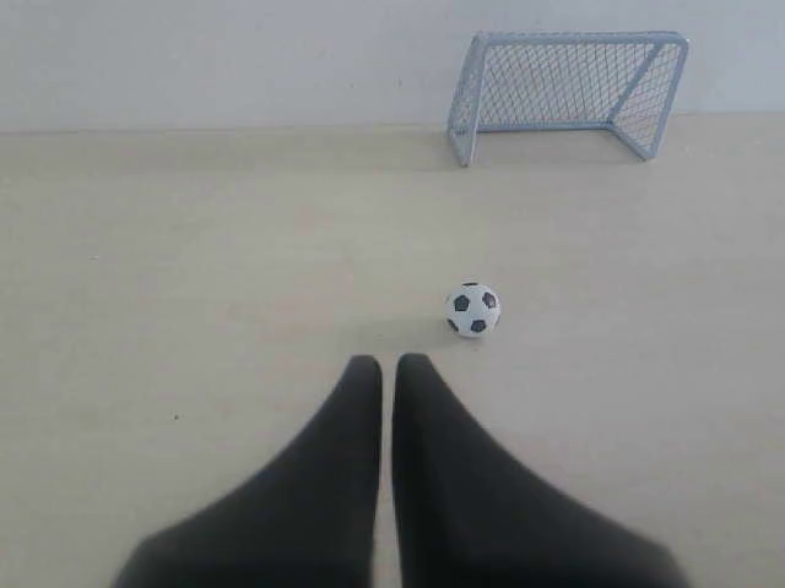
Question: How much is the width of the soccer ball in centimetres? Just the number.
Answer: 3.4

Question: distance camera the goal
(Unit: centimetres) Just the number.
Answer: 67.6

